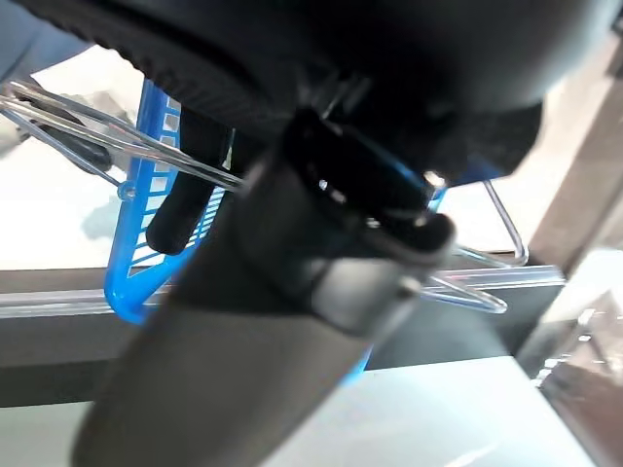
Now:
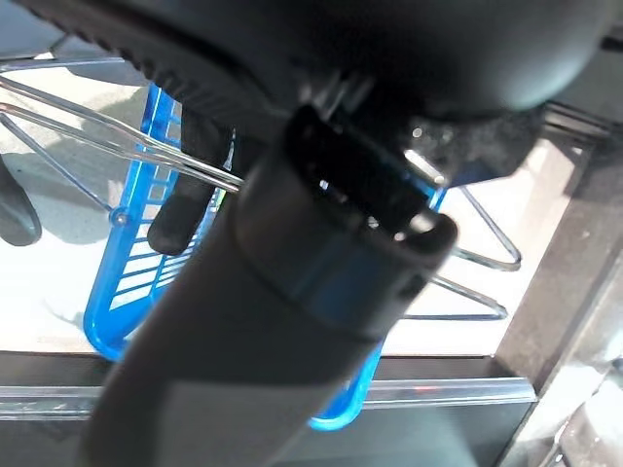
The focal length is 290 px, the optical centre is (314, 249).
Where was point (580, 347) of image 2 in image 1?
[610, 233]
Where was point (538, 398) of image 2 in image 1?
[565, 282]
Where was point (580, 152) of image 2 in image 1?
out of view
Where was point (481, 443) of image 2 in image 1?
[506, 324]
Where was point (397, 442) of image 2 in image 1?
[429, 323]
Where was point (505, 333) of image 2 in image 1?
[538, 226]
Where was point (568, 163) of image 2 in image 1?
[613, 40]
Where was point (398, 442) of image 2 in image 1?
[430, 323]
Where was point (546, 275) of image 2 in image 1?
[582, 165]
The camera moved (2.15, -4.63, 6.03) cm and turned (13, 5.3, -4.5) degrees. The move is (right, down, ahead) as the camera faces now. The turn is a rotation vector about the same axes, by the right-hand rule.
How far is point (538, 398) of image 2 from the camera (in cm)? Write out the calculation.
Match in image 1: (565, 282)
Lens distortion: small
Corrected for the turn = (565, 282) rotated by (-13, -5.3, 4.5) degrees = (528, 365)
Parallax in y = 365 − 398 = -33 px
Pixels from centre = 365 − 249 = 116 px
Depth = (focal length × move down − pixels from centre × move ahead) ÷ parallax = (290 × (-4.63) − 116 × 6.03) ÷ (-33) = (-1342.7 − 699.48) ÷ (-33) = -2042.18 ÷ (-33) = 61.9 cm
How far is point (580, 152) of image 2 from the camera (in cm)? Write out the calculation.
Match in image 1: out of view, so can't triangulate
Estimated depth ≈ 55.4 cm
